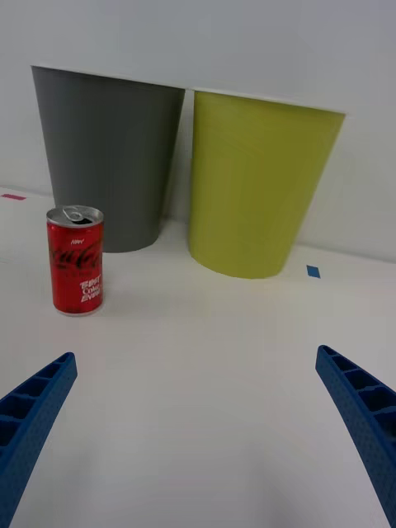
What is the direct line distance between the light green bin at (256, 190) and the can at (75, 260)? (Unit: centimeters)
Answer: 22.7 cm.
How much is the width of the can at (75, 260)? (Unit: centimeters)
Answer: 4.8 cm.
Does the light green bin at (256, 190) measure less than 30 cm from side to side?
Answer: Yes.
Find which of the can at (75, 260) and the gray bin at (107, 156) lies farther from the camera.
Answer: The gray bin.
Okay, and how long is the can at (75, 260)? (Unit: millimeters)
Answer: 111 mm.
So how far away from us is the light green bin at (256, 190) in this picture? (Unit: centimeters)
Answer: 39.7 cm.
